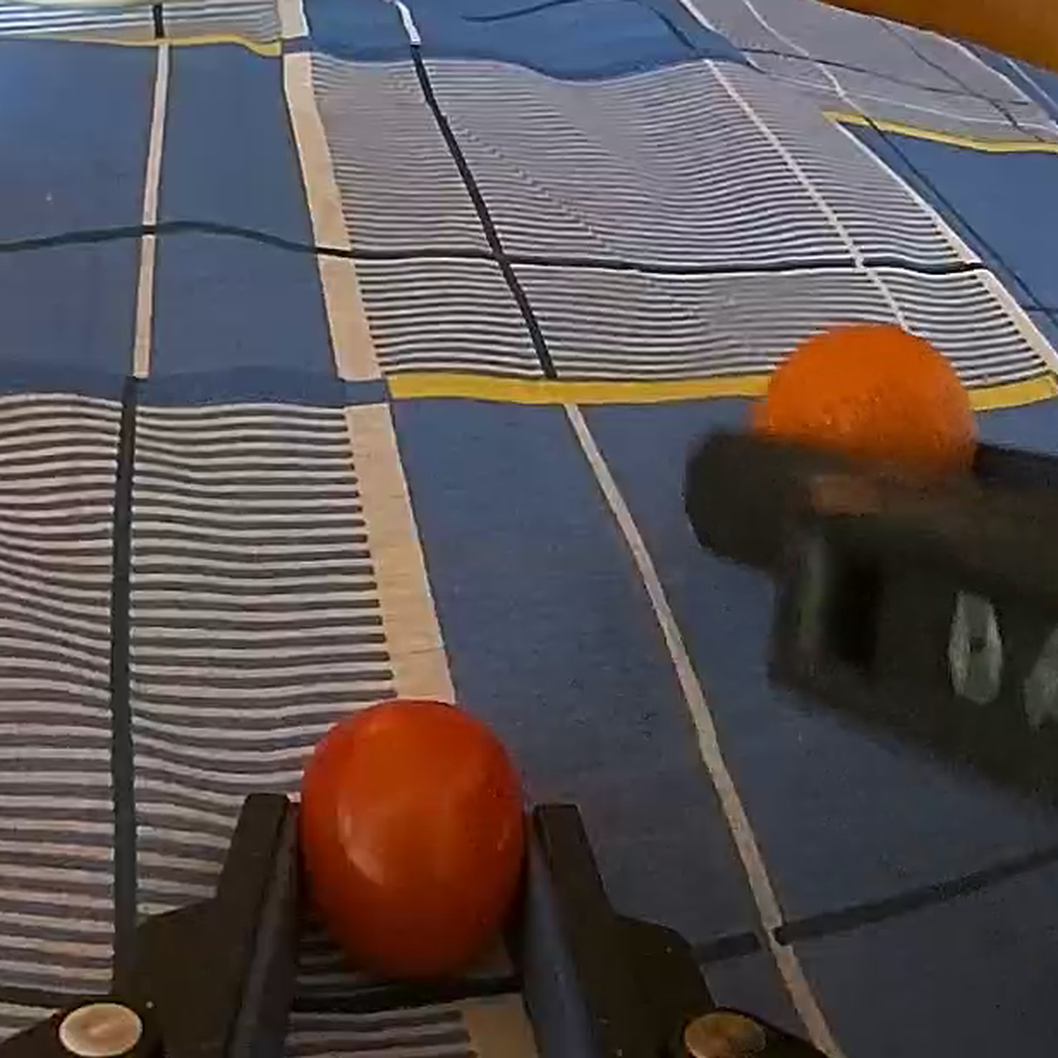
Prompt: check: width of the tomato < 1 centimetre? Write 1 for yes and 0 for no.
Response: 0

